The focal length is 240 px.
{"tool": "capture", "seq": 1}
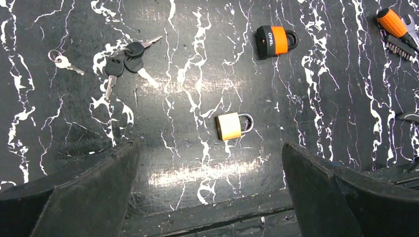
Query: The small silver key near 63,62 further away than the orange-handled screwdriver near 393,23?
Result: no
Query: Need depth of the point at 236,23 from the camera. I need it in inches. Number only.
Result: 14.4
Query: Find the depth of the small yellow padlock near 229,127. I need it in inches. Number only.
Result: 13.5
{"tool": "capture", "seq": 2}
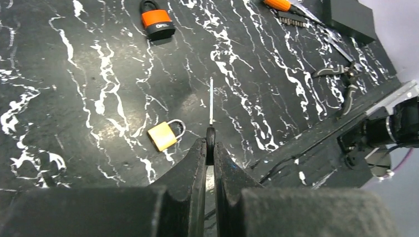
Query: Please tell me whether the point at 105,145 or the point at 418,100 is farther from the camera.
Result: point at 418,100
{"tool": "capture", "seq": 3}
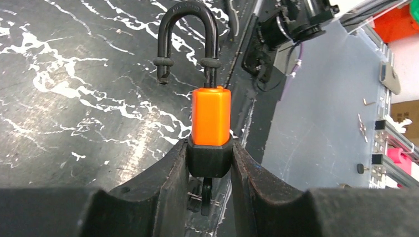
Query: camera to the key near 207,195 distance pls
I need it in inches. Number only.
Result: 4.9
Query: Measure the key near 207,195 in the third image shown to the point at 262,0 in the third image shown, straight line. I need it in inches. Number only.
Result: 19.9
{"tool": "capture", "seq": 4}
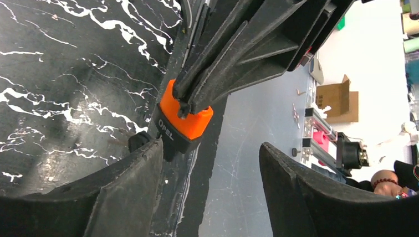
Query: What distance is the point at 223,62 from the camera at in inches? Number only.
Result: 5.0
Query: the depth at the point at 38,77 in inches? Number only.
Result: 10.5
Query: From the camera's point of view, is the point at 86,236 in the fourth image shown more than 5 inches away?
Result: no
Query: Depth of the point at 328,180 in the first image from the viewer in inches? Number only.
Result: 3.5
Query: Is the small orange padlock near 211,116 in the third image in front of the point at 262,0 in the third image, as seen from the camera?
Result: yes
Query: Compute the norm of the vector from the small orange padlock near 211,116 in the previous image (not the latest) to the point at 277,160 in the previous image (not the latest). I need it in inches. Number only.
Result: 15.6
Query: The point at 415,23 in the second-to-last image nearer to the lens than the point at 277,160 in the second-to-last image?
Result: no
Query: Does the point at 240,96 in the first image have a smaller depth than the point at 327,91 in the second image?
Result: yes
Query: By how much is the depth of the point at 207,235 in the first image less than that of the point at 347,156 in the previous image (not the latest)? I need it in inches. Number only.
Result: 10.3
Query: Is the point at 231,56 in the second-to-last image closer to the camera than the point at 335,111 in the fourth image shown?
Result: yes
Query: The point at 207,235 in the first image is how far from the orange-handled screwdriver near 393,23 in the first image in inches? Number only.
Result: 19.9
